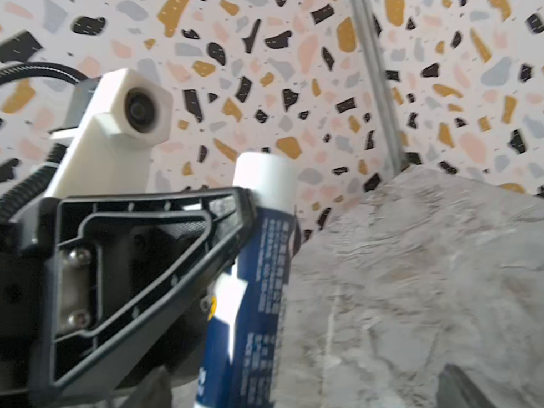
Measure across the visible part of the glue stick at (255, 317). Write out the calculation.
Real size ≈ 2.3 cm
Endpoints: (211, 310), (283, 322)
Size in the image = √((283 − 211)² + (322 − 310)²) = 73 px
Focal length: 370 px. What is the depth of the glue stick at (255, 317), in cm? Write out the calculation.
Distance = focal length × real size ÷ size in the image = 370 × 2.3 ÷ 73 = 11.7 cm
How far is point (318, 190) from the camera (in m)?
0.83
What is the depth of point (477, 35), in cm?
62.0
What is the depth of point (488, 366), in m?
0.42
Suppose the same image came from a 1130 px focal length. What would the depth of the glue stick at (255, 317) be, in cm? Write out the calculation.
Distance = focal length × real size ÷ size in the image = 1130 × 2.3 ÷ 73 = 35.6 cm
